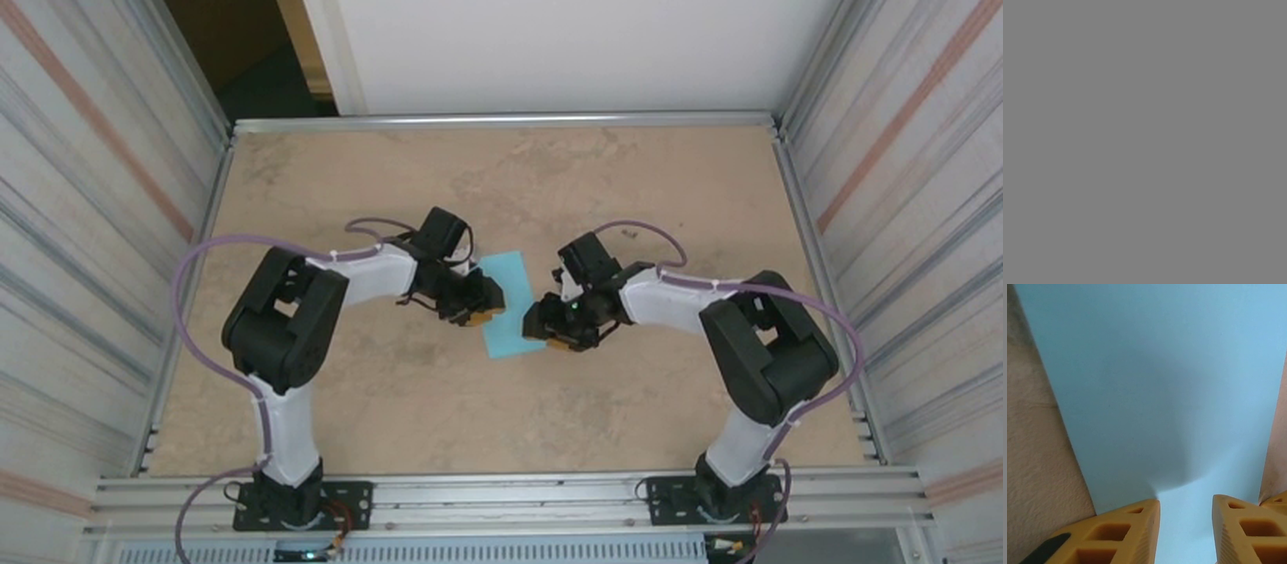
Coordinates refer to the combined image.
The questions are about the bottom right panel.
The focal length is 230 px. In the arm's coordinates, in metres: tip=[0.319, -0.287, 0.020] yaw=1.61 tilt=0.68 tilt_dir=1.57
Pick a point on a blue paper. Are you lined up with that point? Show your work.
Blue paper: at (1166, 389)
Spot straight below the gripper: (1173, 497)
Offset right in the image ≈ -0.003 m
Offset up in the image ≈ 0.050 m
Image right, in the arm's axes = (cos(yaw), sin(yaw)) = (cos(1.61), sin(1.61)) = (-0.039, 0.999)
Image up, in the arm's axes = (-sin(yaw), cos(yaw)) = (-0.999, -0.039)
Move = offset right × image right + offset up × image up = -0.003 × (-0.039, 0.999) + 0.050 × (-0.999, -0.039) = (-0.050, -0.005) m
Target = tip + move = (0.319, -0.287) + (-0.050, -0.005) = (0.269, -0.292) m
Distance to move = √((-0.050)² + (-0.005)²) = 0.050 m
Lined up (within 0.02 m)? 0.050 ≥ 0.02, so no
